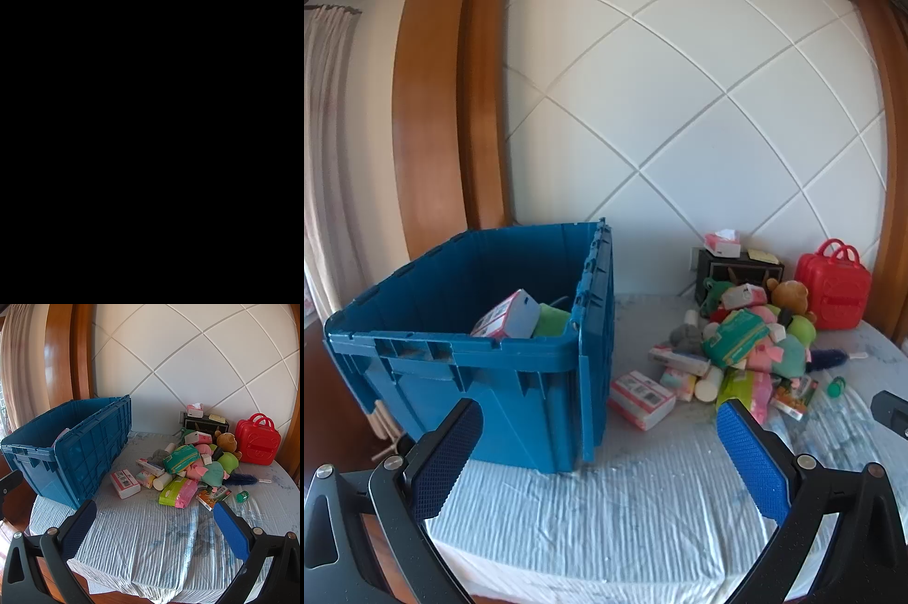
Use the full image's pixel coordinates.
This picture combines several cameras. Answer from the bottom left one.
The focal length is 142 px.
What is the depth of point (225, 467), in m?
0.576
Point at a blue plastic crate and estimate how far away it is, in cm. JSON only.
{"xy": [89, 452], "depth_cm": 39.7}
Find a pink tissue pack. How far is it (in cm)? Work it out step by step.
Pixel: (125, 484)
Edge pixels: (114, 488), (134, 478)
Apparent size = √((134 − 114)² + (488 − 478)²) = 22 px
Actual size ≈ 8.6 cm
Depth = focal length × actual size ÷ apparent size = 142 × 8.6 ÷ 22 = 55.5 cm
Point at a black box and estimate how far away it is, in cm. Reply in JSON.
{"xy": [205, 424], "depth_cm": 75.6}
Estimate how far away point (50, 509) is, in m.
0.437
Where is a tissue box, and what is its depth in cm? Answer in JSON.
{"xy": [194, 410], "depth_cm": 74.1}
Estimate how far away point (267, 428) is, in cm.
58.0
